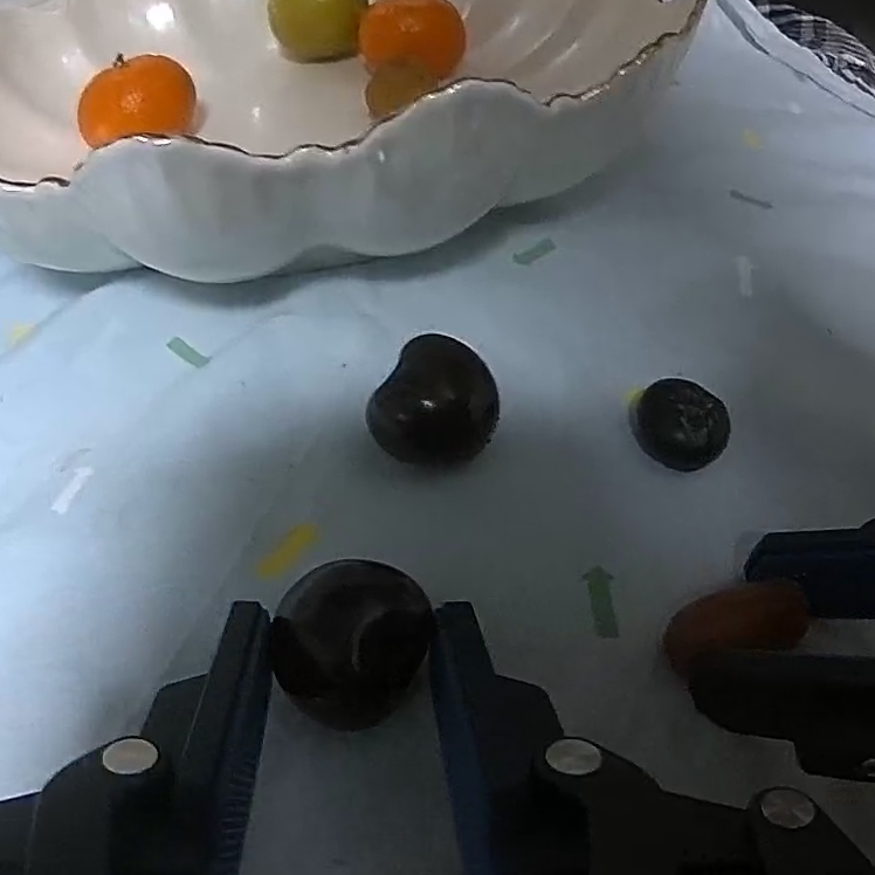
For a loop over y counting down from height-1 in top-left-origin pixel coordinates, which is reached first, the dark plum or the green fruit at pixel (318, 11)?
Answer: The dark plum.
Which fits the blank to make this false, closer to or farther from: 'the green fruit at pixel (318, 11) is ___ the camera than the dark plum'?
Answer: Closer to.
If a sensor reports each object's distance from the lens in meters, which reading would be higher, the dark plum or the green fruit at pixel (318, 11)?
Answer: The green fruit.
